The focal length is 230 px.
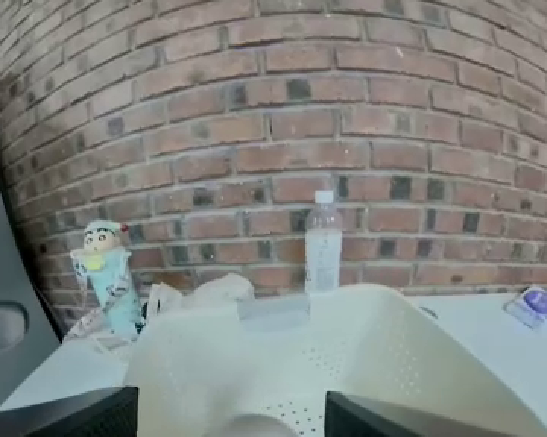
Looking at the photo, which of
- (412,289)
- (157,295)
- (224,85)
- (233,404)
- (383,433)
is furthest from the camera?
(412,289)

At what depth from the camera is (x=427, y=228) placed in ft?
1.444

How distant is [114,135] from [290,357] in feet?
1.727

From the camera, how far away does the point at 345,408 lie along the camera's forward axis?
0.058m

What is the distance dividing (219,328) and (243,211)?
0.924 feet

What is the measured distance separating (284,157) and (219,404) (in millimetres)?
399

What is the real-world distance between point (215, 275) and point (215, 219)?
0.410 ft

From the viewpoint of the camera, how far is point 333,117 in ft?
1.352

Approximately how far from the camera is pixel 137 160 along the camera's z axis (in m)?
0.433

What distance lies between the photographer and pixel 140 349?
14.2 cm

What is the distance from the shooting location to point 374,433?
1.71 inches

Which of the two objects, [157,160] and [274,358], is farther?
[157,160]

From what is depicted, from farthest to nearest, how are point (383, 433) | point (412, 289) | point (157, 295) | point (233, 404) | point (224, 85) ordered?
point (412, 289), point (224, 85), point (157, 295), point (233, 404), point (383, 433)

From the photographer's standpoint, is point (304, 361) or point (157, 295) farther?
point (157, 295)

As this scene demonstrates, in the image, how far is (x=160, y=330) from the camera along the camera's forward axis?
0.169 meters

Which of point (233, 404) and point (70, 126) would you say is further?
point (70, 126)

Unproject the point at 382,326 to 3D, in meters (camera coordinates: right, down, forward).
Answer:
(0.121, 0.110, 0.222)

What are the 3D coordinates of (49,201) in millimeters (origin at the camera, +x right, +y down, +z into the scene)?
(-577, -87, 451)

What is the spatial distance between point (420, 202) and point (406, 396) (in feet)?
1.194

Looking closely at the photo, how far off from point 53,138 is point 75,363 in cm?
52.6

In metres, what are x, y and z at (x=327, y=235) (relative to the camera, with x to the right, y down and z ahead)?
(0.090, 0.027, 0.387)

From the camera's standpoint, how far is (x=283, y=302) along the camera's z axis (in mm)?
211

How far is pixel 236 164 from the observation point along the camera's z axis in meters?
0.433
